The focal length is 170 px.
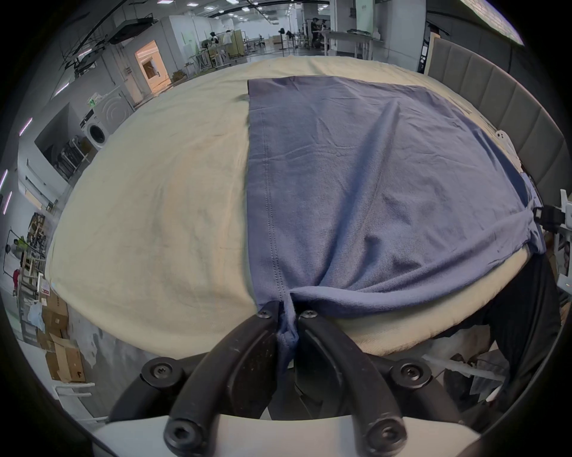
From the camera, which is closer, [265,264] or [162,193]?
[265,264]

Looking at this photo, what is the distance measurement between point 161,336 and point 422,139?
0.385m

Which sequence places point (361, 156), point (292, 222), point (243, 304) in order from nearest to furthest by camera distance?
1. point (243, 304)
2. point (292, 222)
3. point (361, 156)

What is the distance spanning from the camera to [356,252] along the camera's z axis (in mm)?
118

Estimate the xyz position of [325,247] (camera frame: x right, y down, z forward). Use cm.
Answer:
(2.8, 1.3, 12.1)

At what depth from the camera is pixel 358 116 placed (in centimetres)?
19.3

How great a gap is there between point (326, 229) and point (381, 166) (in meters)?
0.095

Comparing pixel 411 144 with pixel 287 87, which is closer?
pixel 411 144

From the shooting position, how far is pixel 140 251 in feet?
0.434

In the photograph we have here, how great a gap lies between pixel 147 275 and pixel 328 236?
166 millimetres

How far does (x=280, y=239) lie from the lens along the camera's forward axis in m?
0.127

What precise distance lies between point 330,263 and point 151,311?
0.160 m

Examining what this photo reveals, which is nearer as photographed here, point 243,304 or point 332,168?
point 243,304

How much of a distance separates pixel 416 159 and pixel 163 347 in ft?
1.073

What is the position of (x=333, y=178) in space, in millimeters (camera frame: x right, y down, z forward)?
(43, -46, 149)

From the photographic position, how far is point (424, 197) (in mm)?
136

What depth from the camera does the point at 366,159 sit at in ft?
0.501

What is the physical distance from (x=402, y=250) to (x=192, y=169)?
232 mm

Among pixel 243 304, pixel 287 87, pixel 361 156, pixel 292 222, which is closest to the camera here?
pixel 243 304

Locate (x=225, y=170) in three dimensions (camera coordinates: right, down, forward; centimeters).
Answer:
(-6.5, -6.2, 16.6)

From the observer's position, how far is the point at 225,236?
13.4cm

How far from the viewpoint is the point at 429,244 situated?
114 millimetres

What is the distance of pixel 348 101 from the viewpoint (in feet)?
0.695
